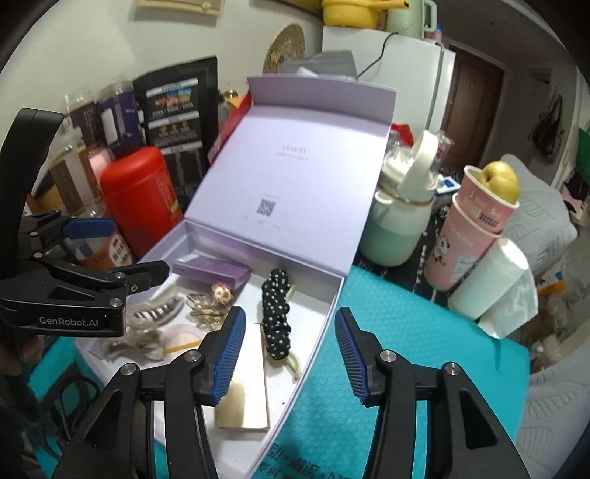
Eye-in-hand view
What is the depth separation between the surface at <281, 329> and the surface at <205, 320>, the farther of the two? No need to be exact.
3 cm
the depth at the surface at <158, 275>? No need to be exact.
14 cm
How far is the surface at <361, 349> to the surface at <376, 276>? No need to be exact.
22 cm
